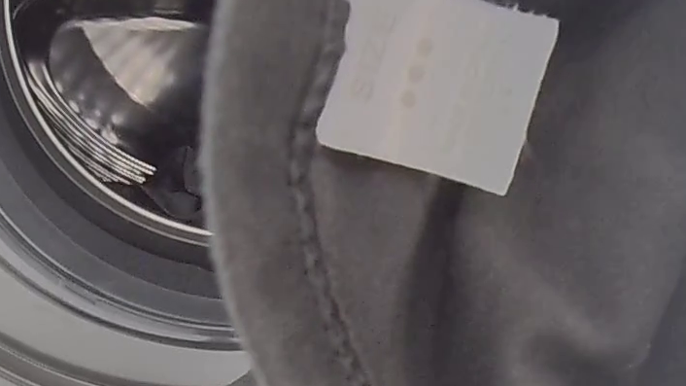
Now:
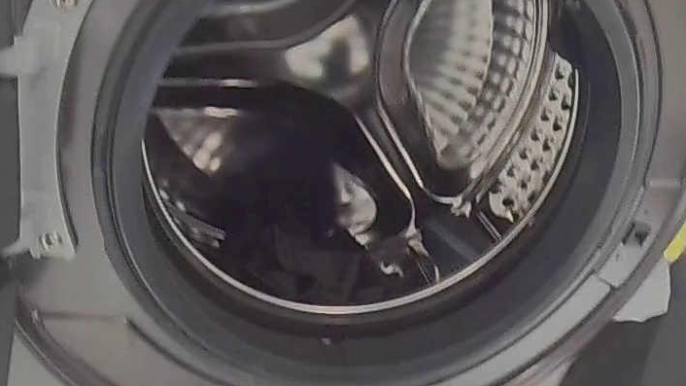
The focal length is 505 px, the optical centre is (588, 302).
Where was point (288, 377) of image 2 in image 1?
[149, 306]
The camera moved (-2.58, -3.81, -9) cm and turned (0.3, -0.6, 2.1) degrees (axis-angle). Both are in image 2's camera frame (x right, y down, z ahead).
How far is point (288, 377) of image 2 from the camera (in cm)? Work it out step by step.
In image 1: (149, 306)
Lens distortion: too large to triangulate
Depth by eye: about 30.3 cm
